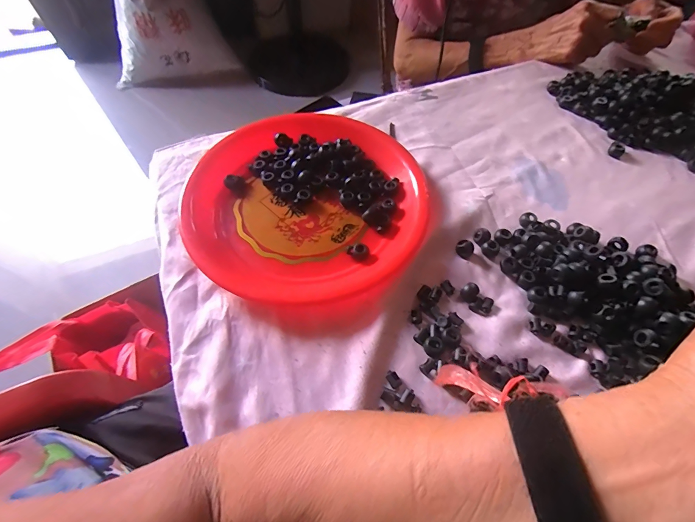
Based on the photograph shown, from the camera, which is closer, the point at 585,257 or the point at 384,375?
the point at 384,375

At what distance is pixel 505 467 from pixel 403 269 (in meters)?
0.208

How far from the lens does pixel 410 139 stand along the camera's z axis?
44.8cm

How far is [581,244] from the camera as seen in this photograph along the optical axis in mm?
350

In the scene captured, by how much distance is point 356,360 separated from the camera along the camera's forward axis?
29.7cm

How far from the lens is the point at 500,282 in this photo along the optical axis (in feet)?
1.132

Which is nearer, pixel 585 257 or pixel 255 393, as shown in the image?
pixel 255 393

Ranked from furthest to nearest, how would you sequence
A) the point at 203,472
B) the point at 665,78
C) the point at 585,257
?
the point at 665,78 > the point at 585,257 > the point at 203,472

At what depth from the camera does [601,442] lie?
13.0 centimetres

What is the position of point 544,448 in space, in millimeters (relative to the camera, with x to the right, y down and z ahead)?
(75, 72, 132)

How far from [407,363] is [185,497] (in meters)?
0.191

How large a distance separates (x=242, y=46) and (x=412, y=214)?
134.0 centimetres

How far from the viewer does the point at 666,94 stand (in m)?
0.437

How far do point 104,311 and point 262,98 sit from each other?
103.2 centimetres

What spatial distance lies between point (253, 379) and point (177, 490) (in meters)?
0.131

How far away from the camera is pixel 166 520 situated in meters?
0.153

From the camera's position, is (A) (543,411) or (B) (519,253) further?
(B) (519,253)

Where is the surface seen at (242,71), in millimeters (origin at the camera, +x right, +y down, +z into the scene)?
(-417, -752, 1363)

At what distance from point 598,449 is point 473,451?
0.147 ft

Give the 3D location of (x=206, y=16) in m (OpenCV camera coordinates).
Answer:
(-0.493, -0.851, 1.200)

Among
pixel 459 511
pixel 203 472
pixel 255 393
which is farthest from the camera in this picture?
pixel 255 393

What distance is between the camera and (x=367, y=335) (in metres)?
0.309

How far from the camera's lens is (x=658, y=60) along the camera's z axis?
561 millimetres
